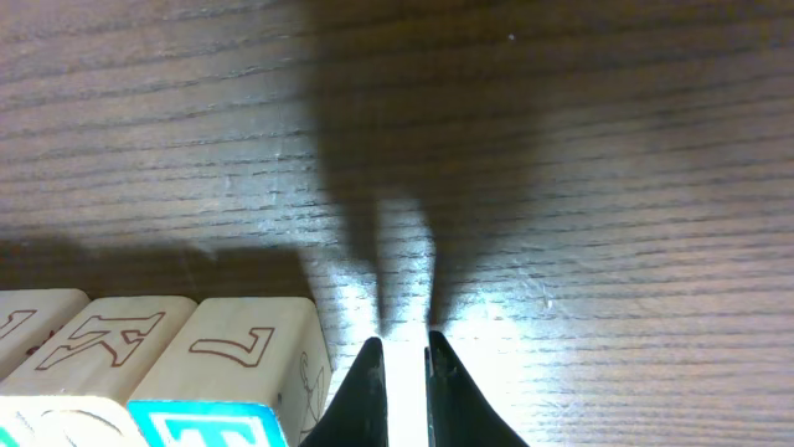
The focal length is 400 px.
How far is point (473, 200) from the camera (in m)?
0.083
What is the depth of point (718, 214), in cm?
7.9
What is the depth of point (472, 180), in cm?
8.1
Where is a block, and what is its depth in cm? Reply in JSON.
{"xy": [232, 389], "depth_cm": 7.7}
